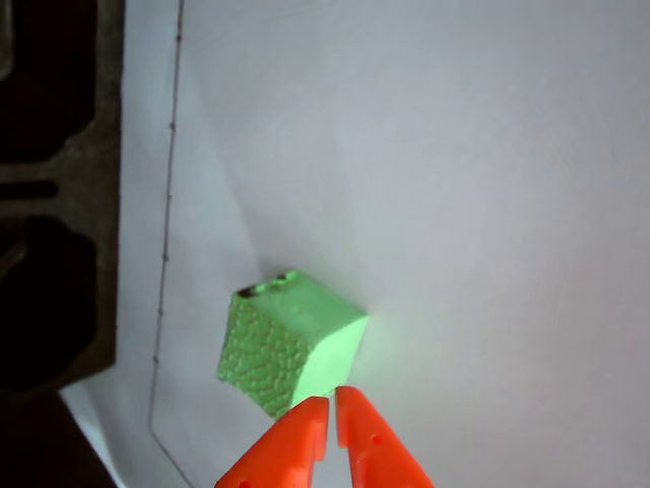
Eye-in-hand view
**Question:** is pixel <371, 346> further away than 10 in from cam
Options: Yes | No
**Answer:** No

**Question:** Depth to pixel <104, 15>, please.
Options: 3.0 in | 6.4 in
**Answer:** 6.4 in

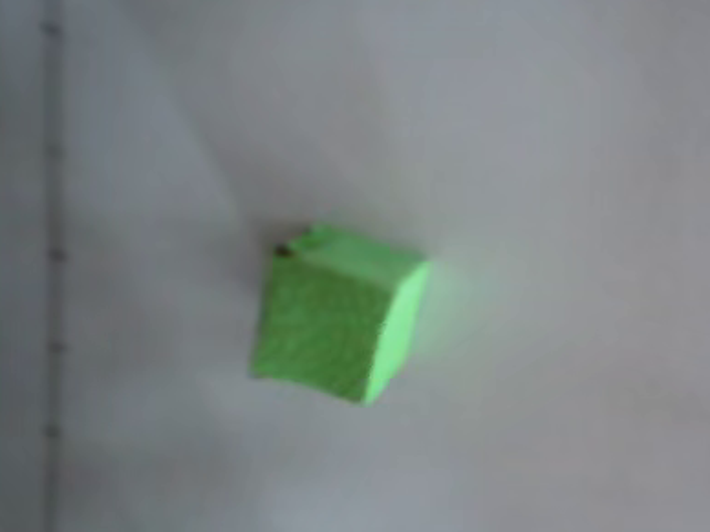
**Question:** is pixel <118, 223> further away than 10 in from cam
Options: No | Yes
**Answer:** No

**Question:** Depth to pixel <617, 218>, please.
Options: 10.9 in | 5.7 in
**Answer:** 5.7 in

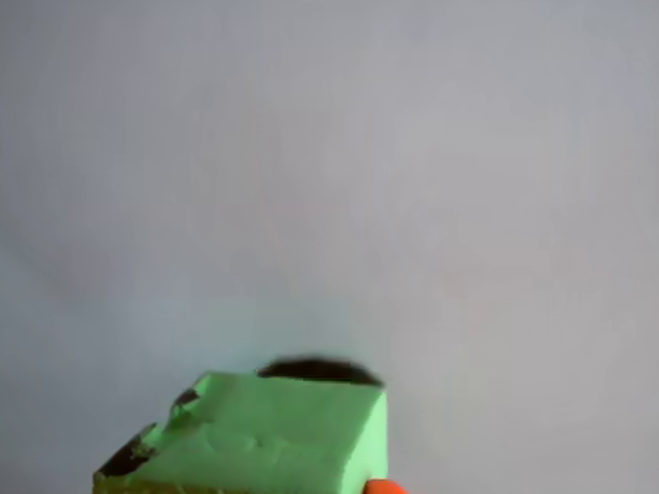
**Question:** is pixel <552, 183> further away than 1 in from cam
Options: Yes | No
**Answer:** Yes

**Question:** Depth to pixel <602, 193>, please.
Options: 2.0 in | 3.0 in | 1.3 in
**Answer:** 3.0 in

